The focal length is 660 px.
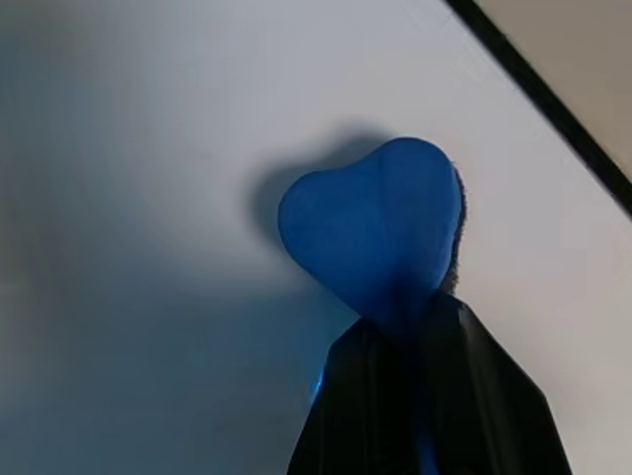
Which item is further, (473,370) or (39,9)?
(39,9)

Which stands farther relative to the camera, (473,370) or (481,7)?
(481,7)

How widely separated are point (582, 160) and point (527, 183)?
1.4 cm

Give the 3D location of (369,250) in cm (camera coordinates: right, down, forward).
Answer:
(1.1, 0.3, 12.8)

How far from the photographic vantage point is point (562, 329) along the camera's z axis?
148mm

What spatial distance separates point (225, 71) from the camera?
16.2 cm

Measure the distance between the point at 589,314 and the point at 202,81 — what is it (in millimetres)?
107

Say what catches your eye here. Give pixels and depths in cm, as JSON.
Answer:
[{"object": "blue eraser", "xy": [374, 222], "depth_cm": 12.9}, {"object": "whiteboard", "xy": [165, 378], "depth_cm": 16.5}]

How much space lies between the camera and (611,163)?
5.78 inches

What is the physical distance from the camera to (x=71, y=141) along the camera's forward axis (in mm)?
169

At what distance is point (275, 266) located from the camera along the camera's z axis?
0.525ft

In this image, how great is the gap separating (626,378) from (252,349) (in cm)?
8.9

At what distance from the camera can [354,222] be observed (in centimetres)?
13.0

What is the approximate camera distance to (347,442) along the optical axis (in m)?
0.093

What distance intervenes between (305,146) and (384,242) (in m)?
0.041

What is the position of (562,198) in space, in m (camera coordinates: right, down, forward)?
(0.057, -0.009, 0.148)

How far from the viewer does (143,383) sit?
16.6 cm
